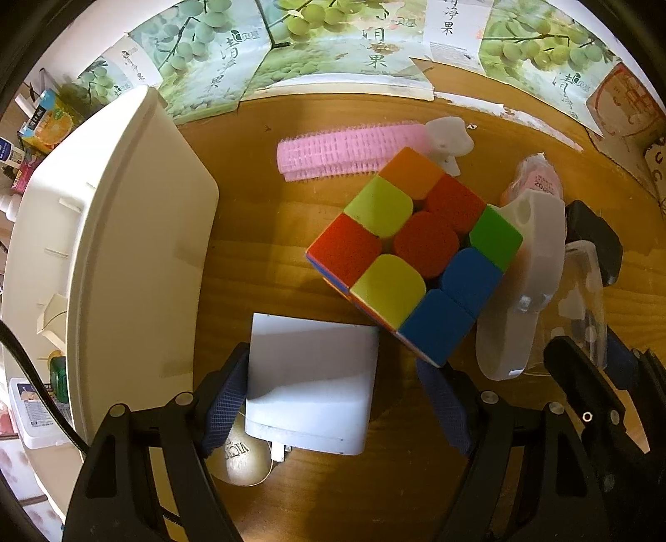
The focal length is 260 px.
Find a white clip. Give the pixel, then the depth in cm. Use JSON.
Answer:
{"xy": [450, 140], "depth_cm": 10.8}

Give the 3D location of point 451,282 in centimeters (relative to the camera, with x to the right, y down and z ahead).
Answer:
(3.5, 0.1, 7.2)

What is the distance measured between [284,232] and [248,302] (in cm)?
4.3

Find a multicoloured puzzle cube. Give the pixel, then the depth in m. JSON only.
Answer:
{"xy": [412, 254], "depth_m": 0.074}

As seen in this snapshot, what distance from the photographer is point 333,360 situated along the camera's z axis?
3.70 inches

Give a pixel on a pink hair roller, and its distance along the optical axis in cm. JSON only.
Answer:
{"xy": [350, 152], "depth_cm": 12.1}

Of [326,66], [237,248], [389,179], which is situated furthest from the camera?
[326,66]

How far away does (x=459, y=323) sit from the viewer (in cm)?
6.9

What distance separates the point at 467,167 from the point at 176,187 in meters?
0.165

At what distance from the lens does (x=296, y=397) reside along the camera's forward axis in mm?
94

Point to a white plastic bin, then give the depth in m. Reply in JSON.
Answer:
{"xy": [137, 250], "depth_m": 0.081}

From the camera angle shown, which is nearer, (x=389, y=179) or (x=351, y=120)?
(x=389, y=179)

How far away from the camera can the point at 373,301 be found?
0.073 meters

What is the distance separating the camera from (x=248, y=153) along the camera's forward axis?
0.498 ft

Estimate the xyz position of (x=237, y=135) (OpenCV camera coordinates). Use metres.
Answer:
(-0.071, -0.104, 0.157)

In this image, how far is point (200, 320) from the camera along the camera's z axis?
5.32 inches

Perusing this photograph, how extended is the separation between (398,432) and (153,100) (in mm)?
194

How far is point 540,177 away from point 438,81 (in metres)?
0.113

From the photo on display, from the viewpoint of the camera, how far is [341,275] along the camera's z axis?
76mm

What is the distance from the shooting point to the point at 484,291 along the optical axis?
7.0 cm

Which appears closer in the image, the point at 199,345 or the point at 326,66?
the point at 199,345

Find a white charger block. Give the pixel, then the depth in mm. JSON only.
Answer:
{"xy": [312, 384], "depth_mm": 93}
